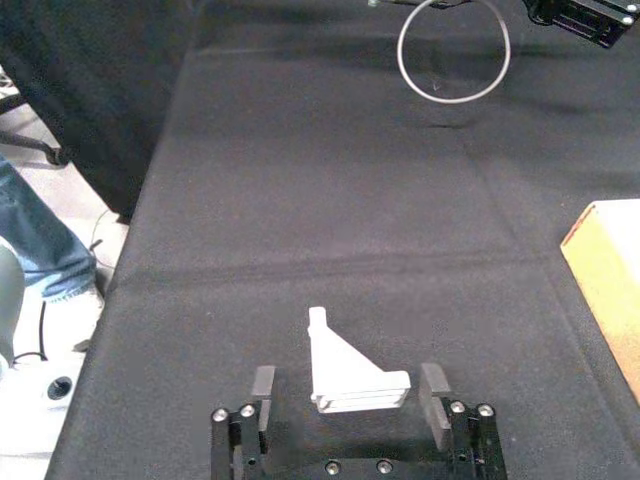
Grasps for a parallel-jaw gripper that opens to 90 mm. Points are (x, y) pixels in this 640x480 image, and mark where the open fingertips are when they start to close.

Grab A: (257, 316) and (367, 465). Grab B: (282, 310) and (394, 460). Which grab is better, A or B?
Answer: B

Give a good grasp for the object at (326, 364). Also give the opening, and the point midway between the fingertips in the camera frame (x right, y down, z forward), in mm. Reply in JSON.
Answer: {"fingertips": [[295, 367], [415, 387]], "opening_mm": 58, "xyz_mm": [17, 66, 189]}

